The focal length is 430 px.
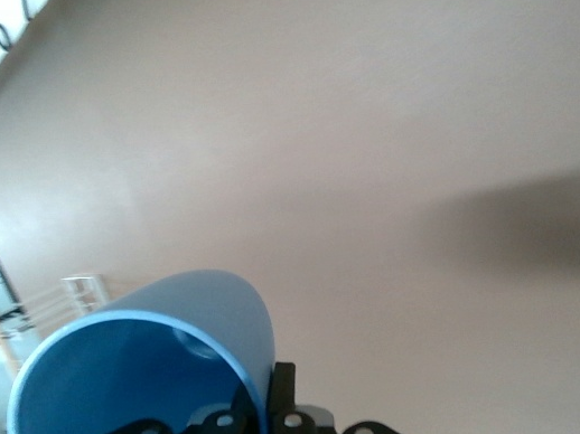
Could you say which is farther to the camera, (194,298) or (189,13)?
(189,13)

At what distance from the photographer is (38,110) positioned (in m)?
0.757

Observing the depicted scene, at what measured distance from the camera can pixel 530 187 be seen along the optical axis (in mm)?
313

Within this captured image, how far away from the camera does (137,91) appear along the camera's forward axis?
0.568 m

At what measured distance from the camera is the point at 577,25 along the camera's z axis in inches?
10.50

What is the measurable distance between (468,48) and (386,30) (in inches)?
2.63

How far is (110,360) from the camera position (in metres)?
0.176

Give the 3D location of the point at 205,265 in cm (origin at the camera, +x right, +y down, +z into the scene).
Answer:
(-11.8, 6.8, 60.6)

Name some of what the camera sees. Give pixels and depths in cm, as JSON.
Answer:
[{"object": "cup", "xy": [142, 386], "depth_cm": 18.6}, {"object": "rack", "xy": [86, 290], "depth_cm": 89.5}]

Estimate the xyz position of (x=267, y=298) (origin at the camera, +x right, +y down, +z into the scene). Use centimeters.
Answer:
(-2.9, 10.3, 54.5)

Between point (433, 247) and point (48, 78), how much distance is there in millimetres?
649

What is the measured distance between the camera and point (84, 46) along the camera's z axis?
1.990 ft

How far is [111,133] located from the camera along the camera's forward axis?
0.641 metres

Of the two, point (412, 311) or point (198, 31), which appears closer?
point (412, 311)

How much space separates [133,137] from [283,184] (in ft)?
0.871

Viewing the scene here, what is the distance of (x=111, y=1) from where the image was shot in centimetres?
53.8

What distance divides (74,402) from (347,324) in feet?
1.154

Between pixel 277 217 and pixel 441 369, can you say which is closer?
pixel 441 369
